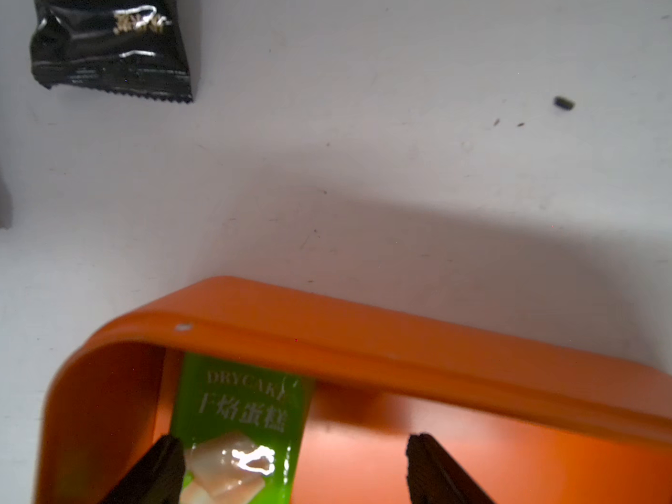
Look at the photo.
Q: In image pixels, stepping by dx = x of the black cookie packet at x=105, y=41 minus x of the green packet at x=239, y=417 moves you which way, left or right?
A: Left
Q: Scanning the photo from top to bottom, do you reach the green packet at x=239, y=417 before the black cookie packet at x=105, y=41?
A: No
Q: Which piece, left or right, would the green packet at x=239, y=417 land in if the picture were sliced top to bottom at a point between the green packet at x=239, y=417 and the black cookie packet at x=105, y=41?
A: Right
